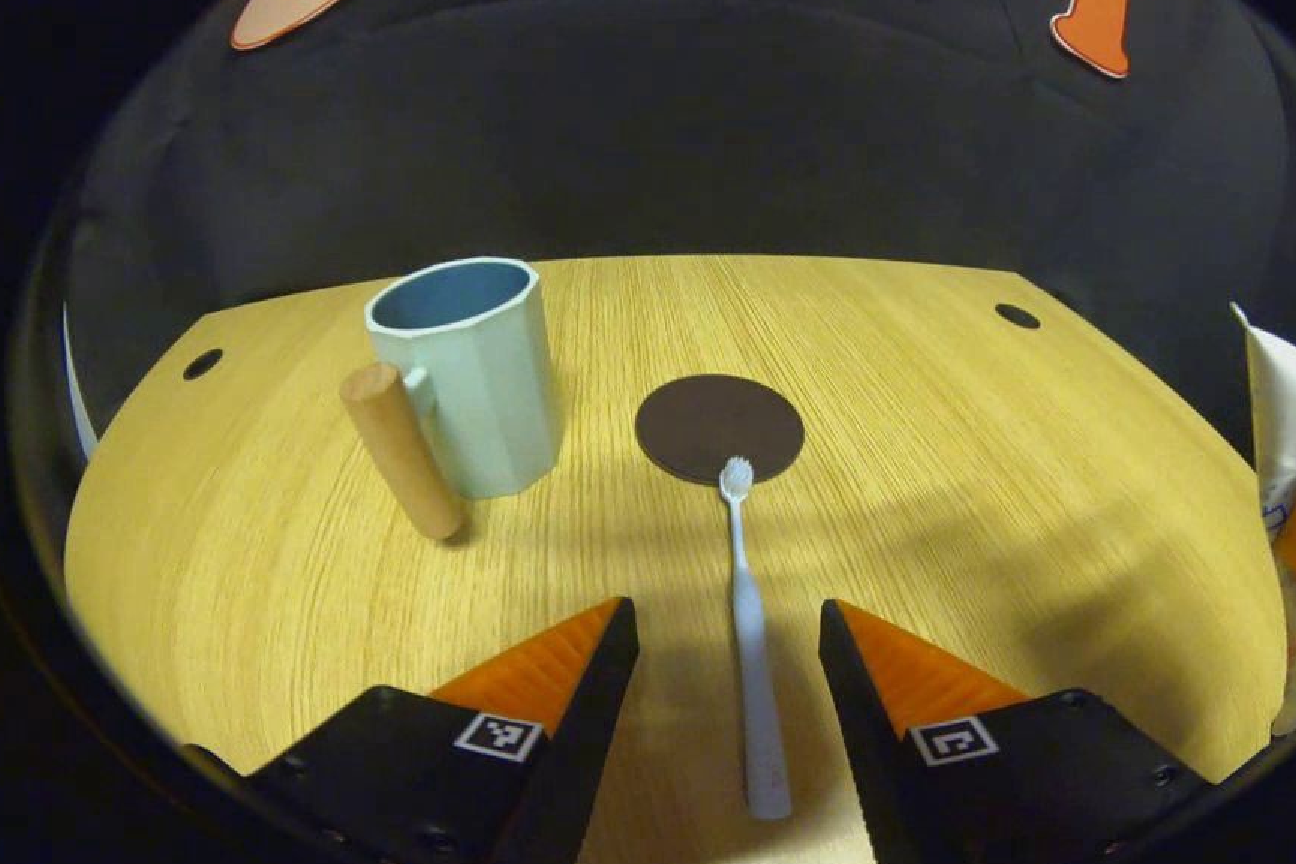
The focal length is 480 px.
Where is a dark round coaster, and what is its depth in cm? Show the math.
Pixel: (713, 415)
Edge pixels: (636, 429), (802, 429)
Size in pixels = 802 - 636 = 166 px
Real size ~ 9.5 cm
Distance = focal length * real size / size in pixels = 480 * 9.5 / 166 = 27.5 cm
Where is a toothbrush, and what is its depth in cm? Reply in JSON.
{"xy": [766, 752], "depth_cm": 12.2}
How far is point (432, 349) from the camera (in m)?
0.158
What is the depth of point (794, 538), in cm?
21.4
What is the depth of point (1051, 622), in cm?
17.1
